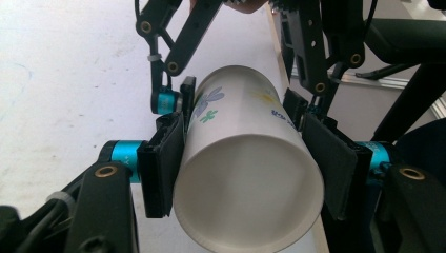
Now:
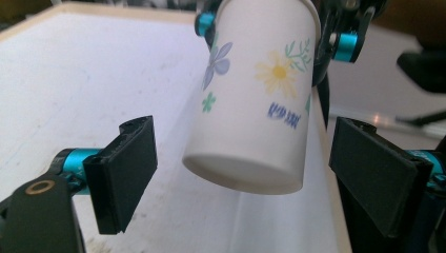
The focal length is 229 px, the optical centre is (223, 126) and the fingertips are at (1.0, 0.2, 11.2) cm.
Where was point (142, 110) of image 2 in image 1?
[103, 109]
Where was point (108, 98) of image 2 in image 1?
[60, 98]
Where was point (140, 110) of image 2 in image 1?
[101, 109]
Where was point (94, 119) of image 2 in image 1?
[47, 127]
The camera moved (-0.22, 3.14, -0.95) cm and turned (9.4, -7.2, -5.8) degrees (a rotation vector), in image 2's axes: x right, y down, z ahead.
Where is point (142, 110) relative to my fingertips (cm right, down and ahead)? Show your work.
Same point in image 1: (103, 109)
Lens distortion: small
With the camera's turn undone = (103, 109) rotated by (-9.4, 7.2, 5.8) degrees = (138, 137)
Parallax in y = 137 - 110 = 27 px
Pixels from centre = 137 - 126 = 11 px
Depth = (focal length · move down - pixels from centre · move ahead) / parallax = (229 · 3.14 - 11 · (-0.95)) / 27 = (719.06 - (-10.45)) / 27 = 729.51 / 27 = 27.0 cm
Right of the camera = (x - centre x) · depth / focal length = (142 - 223) · 27.0 / 229 = -9.6 cm
Down from the camera = (y - centre y) · depth / focal length = (110 - 126) · 27.0 / 229 = -1.9 cm
Offset = (right, down, depth) - fingertips = (-9.6, -1.9, 27.0) - (1.0, 0.2, 11.2) = (-10.6, -2.1, 15.8) cm
Would the fingertips close on that exact spot? no
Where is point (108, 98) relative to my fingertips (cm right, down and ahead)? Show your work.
Same point in image 1: (60, 98)
Lens distortion: small
With the camera's turn undone = (60, 98) rotated by (-9.4, 7.2, 5.8) degrees = (103, 123)
Parallax in y = 123 - 98 = 25 px
Pixels from centre = 123 - 126 = -3 px
Depth = (focal length · move down - pixels from centre · move ahead) / parallax = (229 · 3.14 - (-3) · (-0.95)) / 25 = (719.06 - 2.85) / 25 = 716.21 / 25 = 28.6 cm
Right of the camera = (x - centre x) · depth / focal length = (108 - 223) · 28.6 / 229 = -14.4 cm
Down from the camera = (y - centre y) · depth / focal length = (98 - 126) · 28.6 / 229 = -3.5 cm
Offset = (right, down, depth) - fingertips = (-14.4, -3.5, 28.6) - (1.0, 0.2, 11.2) = (-15.4, -3.7, 17.4) cm
Would the fingertips close on that exact spot? no
